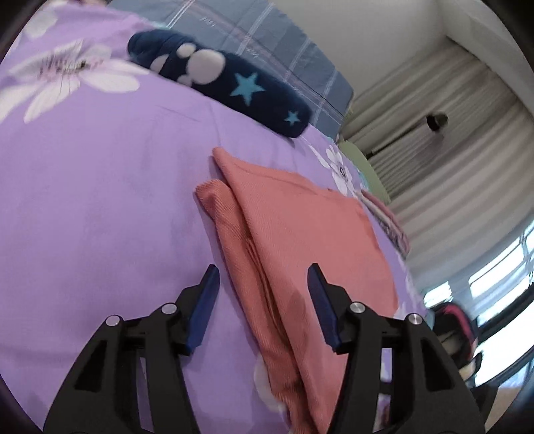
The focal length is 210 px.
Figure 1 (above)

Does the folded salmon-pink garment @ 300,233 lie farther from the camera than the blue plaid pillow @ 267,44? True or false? False.
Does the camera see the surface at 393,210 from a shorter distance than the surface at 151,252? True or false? False.
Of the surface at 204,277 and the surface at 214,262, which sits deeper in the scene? The surface at 214,262.
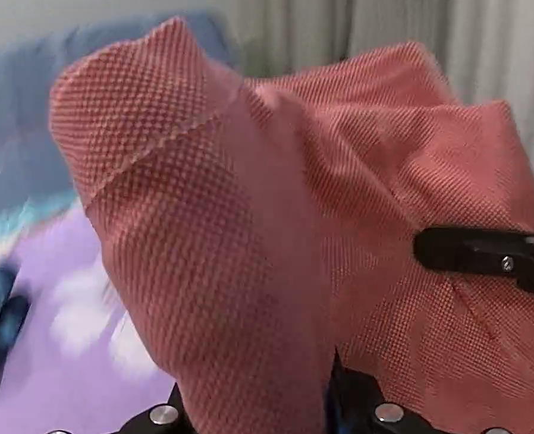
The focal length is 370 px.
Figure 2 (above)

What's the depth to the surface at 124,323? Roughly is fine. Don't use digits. Three hundred thirty-four millimetres.
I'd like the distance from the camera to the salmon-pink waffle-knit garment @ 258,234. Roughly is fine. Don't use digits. Seventy-two millimetres.
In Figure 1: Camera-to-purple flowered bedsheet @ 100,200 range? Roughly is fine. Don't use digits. Eighty-eight millimetres.
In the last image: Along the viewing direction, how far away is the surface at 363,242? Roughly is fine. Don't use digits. One hundred thirty-four millimetres.
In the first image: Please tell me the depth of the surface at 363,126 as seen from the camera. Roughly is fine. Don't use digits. One thousand four hundred forty-four millimetres.
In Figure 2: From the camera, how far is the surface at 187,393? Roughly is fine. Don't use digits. Sixty-seven millimetres.
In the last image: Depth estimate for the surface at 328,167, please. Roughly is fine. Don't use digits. One hundred thirty-five millimetres.
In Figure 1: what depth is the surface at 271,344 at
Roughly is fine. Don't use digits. One hundred seven millimetres.
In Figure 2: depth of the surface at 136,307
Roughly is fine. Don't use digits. Sixty-seven millimetres.
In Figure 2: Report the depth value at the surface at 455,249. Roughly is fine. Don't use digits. One hundred twenty-four millimetres.
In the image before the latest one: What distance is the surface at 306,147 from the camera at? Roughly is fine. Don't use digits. Four hundred thirty-nine millimetres.
